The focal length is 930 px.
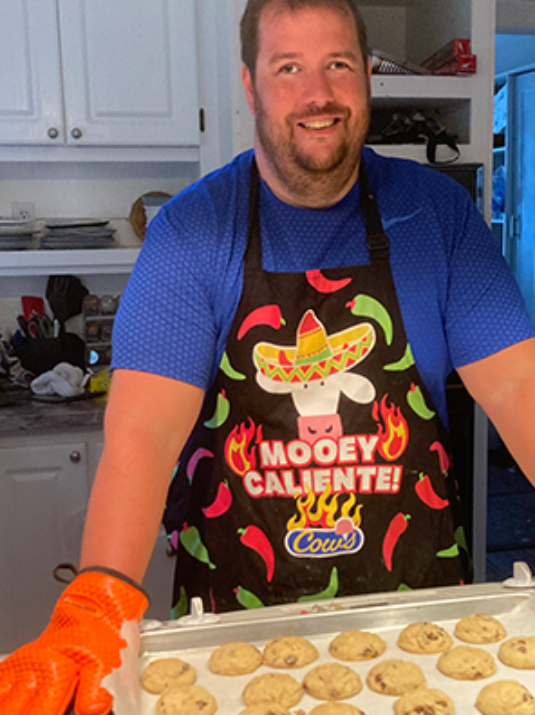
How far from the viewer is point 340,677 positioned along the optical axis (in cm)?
105

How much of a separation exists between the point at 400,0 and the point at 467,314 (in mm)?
2009

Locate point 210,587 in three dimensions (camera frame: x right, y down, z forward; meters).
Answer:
(-0.09, 0.38, 1.54)

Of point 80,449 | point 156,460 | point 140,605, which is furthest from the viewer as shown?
point 80,449

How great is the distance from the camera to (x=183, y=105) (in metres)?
2.97

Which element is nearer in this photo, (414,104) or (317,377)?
(317,377)

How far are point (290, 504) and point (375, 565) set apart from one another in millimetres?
181

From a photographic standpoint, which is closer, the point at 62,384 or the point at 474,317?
the point at 474,317

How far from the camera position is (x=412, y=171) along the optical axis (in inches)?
65.6

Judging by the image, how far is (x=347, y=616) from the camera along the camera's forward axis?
45.7 inches

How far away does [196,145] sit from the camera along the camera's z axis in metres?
3.01

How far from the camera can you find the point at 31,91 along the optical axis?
9.45 feet

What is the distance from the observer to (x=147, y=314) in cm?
143

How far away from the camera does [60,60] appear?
2881 mm

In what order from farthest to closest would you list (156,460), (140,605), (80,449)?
(80,449)
(156,460)
(140,605)

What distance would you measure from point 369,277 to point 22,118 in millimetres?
1714

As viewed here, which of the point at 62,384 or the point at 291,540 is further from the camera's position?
the point at 62,384

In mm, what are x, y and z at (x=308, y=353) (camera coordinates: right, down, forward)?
(68, -6, 1551)

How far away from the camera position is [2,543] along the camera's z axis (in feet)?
9.05

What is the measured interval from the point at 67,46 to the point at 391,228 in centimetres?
169

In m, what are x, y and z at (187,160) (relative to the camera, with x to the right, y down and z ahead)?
(-0.26, -0.63, 3.04)

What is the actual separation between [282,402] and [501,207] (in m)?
4.46

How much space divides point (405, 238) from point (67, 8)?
5.75 feet
